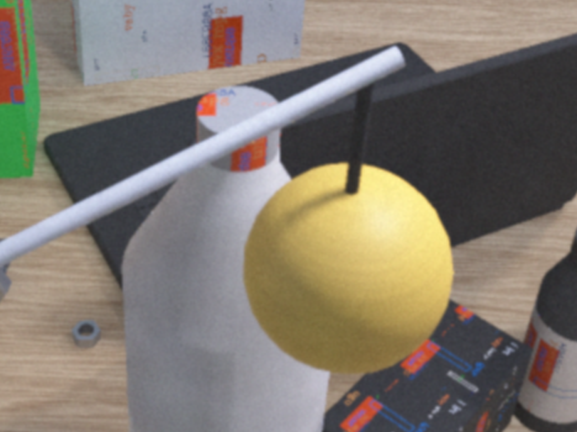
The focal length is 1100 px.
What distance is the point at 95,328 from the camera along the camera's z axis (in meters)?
0.71

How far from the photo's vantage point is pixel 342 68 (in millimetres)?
933

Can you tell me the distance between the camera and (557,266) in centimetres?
62.6

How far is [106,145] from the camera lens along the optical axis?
0.84 m

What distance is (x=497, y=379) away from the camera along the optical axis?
2.039ft
